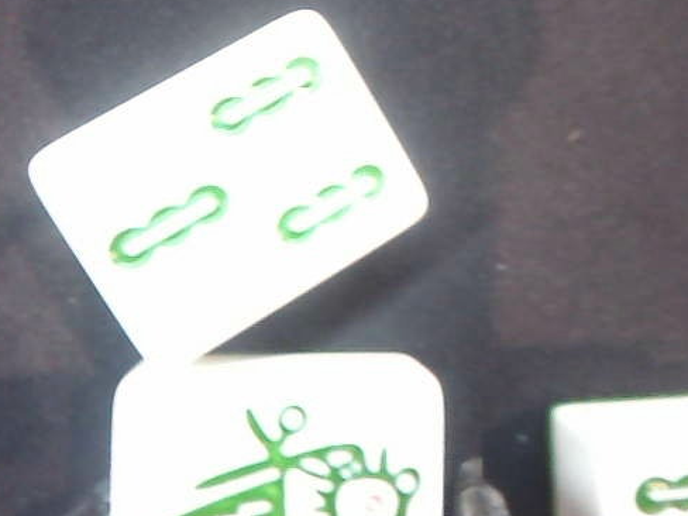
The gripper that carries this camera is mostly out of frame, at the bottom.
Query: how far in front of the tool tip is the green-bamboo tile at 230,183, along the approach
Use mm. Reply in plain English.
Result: The approach depth from the fingertips to the green-bamboo tile at 230,183 is about 12 mm.
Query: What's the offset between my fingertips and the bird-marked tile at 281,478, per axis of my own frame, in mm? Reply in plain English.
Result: Relative to the jaws and in their own frame, the bird-marked tile at 281,478 is 0 mm to the left, 11 mm up and 6 mm back.
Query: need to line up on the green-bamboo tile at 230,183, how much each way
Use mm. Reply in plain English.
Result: To line the gripper up with the green-bamboo tile at 230,183, it should move 7 mm to the left and 45 mm up.
